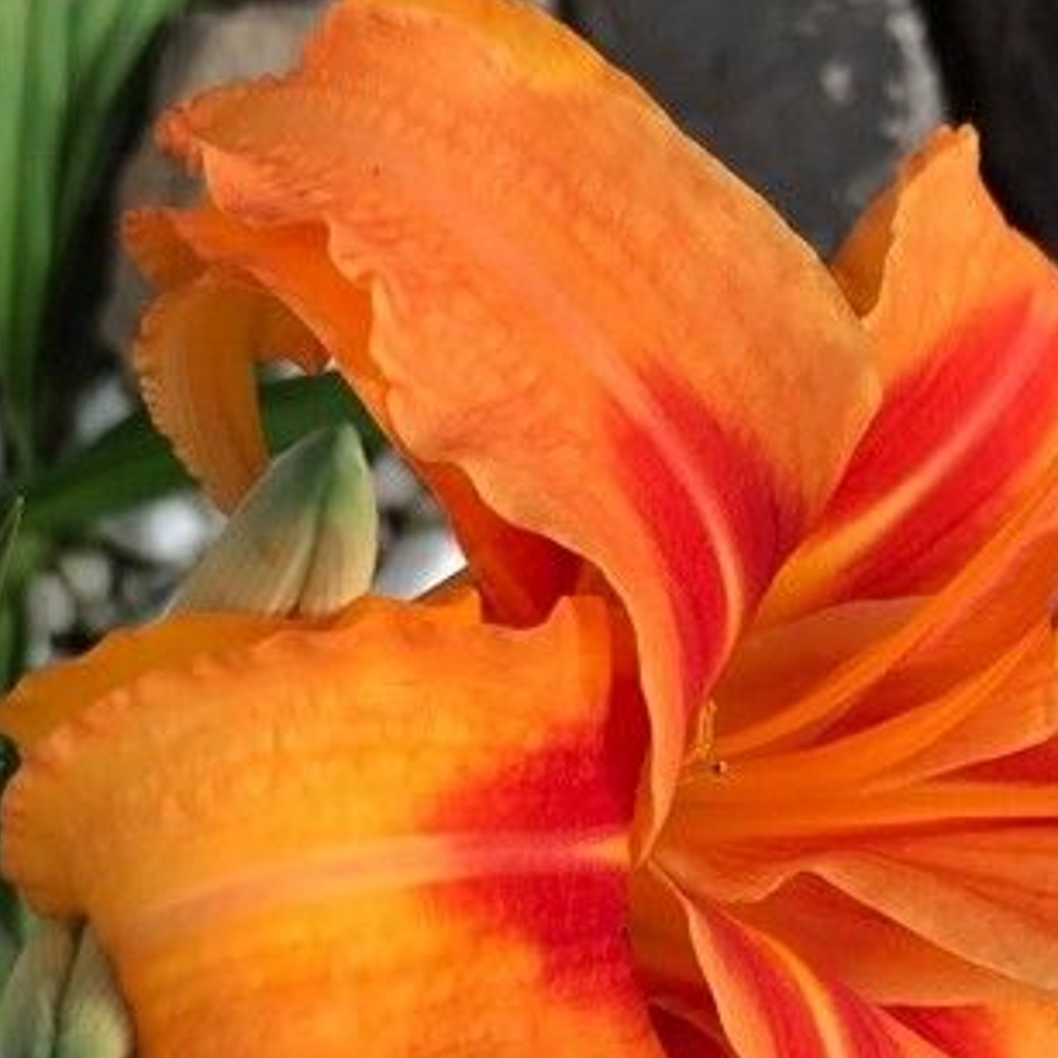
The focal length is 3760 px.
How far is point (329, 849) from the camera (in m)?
0.303
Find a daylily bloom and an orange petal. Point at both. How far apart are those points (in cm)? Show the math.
Daylily bloom: at (673, 784), depth ~ 32.8 cm
Orange petal: at (556, 301), depth ~ 32.3 cm
Difference in the image plane ~ 4.3 cm
Depth difference = 32.8 - 32.3 = 0.5 cm
Total distance = sqrt(difference in the image plane**2 + depth difference**2) = sqrt(4.3**2 + 0.5**2) = 4.3 cm
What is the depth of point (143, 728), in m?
0.301
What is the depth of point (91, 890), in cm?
30.3
